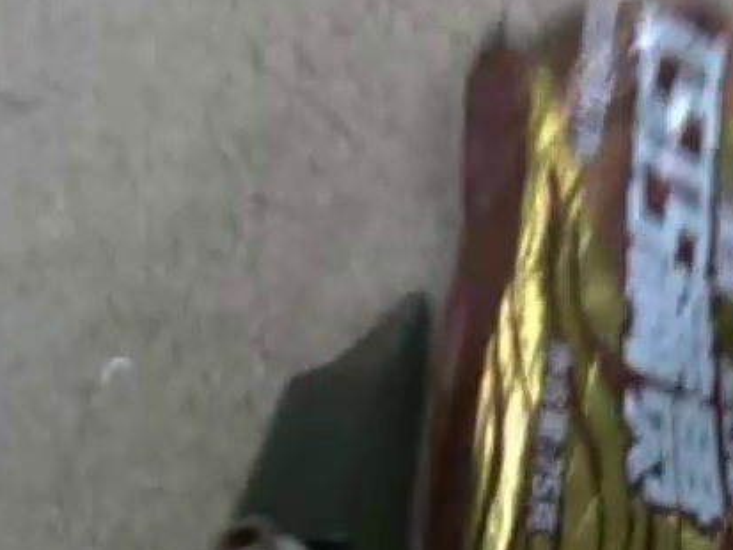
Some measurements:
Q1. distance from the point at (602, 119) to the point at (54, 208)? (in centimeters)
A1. Roughly 8.0 cm in a straight line.

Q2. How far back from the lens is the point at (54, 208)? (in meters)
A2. It's 0.135 m away.

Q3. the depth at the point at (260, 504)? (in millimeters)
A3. About 89 mm from the camera.

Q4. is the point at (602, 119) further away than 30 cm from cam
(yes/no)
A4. no

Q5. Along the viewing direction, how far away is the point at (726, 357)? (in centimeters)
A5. 11.9 cm, roughly.

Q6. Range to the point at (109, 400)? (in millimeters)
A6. Maybe 130 mm.

